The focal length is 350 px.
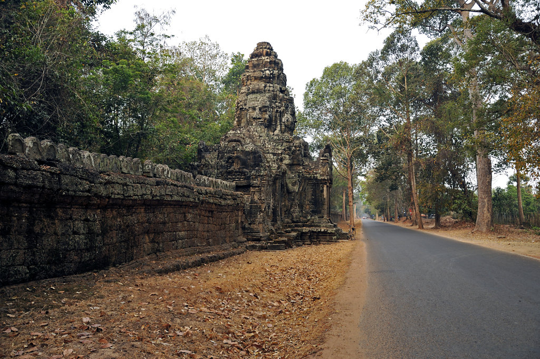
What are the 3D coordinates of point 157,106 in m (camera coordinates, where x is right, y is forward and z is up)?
(-6.11, 19.17, 3.94)

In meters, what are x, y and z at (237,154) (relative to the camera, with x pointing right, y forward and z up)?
(-1.46, 15.85, 1.10)

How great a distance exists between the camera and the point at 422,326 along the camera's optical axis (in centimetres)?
452

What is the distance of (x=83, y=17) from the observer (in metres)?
16.2

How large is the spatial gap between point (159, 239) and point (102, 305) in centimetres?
314

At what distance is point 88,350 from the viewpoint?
3.43 metres

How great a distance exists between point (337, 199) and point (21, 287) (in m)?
60.2

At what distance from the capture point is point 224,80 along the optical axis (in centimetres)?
3950

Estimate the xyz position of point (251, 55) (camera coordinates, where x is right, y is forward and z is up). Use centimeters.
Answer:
(-116, 2181, 764)

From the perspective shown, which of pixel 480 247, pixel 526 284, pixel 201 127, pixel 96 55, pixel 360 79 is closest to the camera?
pixel 526 284

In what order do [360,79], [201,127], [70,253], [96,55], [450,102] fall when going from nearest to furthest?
[70,253] → [96,55] → [450,102] → [201,127] → [360,79]

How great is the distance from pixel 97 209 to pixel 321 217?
15.1 m

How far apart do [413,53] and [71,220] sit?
33577 millimetres

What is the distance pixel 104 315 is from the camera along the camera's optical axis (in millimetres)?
4238

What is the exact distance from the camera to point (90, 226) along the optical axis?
5656mm

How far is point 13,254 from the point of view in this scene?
4.39 metres

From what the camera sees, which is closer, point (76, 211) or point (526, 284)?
point (76, 211)

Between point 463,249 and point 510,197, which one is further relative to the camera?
point 510,197

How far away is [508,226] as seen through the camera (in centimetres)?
2281

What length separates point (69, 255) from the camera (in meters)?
5.22

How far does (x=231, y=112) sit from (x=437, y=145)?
722 inches

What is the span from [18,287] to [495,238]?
66.5ft

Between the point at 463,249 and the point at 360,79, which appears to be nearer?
the point at 463,249
